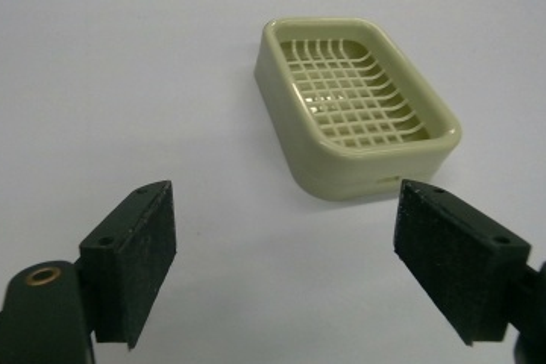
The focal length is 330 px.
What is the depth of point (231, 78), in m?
0.222
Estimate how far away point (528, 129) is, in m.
0.224
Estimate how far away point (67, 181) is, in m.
0.160
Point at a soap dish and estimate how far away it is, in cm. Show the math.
Pixel: (366, 126)
Endpoints: (274, 129), (419, 74)
Size in pixels = √((419 − 274)² + (129 − 74)²) = 155 px
Actual size ≈ 9.1 cm
Distance = focal length × actual size ÷ size in pixels = 330 × 9.1 ÷ 155 = 19.4 cm
